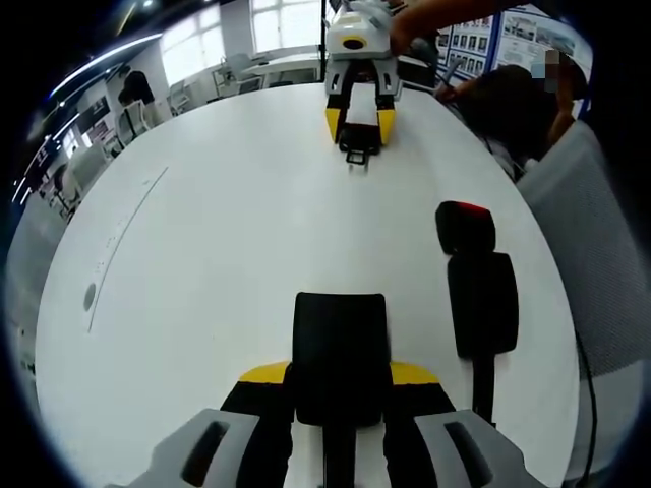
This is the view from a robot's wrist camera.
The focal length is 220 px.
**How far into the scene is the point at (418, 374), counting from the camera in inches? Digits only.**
3.3

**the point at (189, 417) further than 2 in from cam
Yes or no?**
yes

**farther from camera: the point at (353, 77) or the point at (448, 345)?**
point at (353, 77)

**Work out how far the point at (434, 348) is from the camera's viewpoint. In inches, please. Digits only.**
5.0

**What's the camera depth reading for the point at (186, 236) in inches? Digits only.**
7.1

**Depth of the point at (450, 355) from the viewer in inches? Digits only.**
4.8

